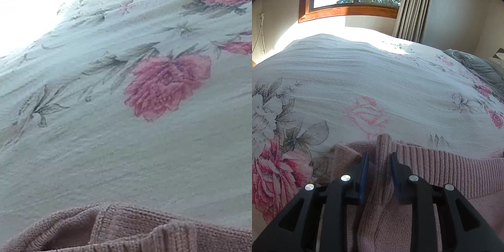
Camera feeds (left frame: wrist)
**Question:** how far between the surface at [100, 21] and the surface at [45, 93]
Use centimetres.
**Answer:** Roughly 20.8 centimetres.

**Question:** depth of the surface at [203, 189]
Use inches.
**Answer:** Roughly 6.5 inches.

